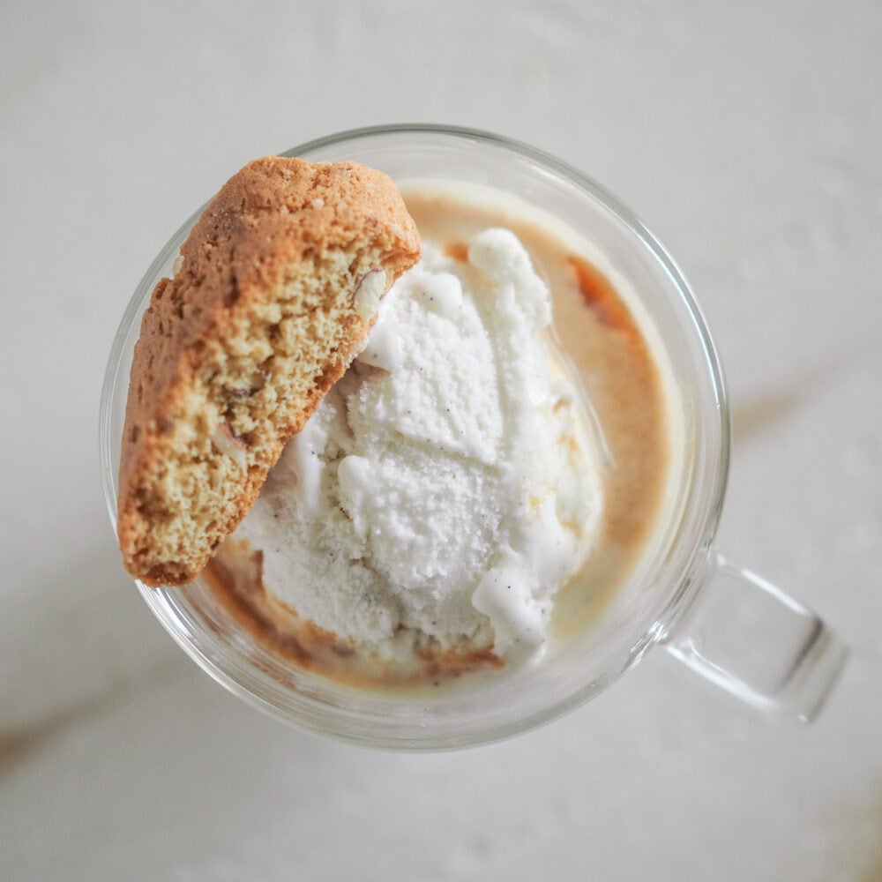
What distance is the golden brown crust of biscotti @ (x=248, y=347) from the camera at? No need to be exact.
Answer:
Around 15 centimeters.
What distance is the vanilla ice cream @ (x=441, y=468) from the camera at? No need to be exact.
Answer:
Around 17 centimeters.
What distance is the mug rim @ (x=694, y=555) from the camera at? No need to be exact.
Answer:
Around 19 centimeters.
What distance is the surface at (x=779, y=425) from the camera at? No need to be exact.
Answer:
Around 21 centimeters.
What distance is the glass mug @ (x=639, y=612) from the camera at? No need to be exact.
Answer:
Around 19 centimeters.
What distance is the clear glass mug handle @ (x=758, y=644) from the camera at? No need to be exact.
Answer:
Around 20 centimeters.
